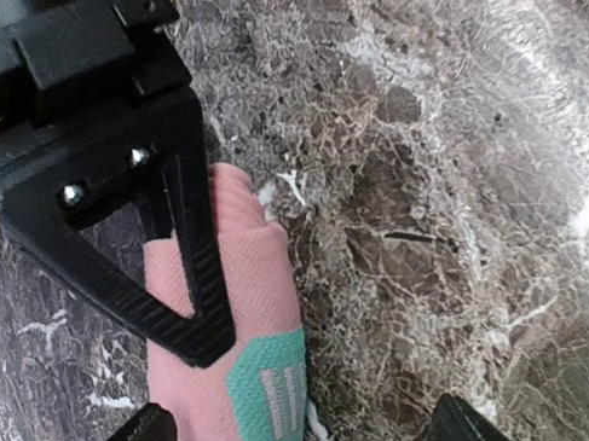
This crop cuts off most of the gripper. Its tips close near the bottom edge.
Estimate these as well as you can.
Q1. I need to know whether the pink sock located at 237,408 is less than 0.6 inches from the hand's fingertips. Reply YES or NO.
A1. NO

